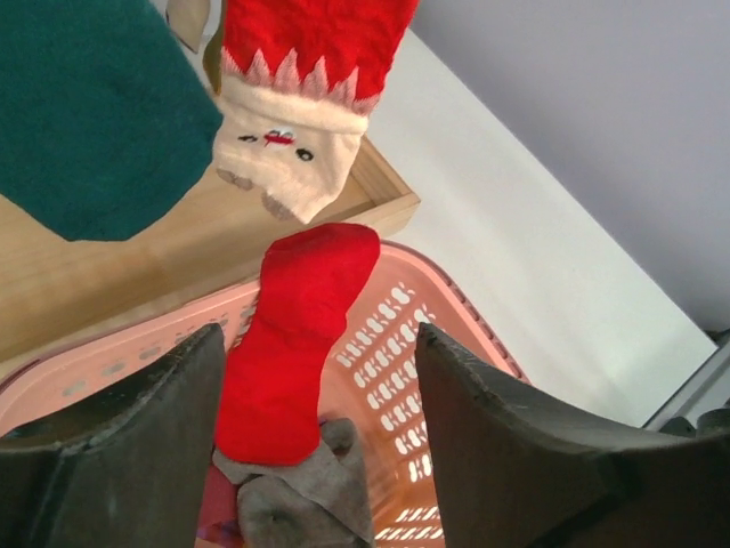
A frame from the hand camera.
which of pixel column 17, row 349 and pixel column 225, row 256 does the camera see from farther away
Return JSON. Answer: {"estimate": "pixel column 225, row 256"}
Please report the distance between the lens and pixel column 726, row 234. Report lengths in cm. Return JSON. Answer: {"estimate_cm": 66.6}
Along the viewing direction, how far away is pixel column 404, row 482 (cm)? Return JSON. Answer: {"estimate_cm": 42.2}
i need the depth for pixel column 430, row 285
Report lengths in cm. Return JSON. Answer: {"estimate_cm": 34.0}
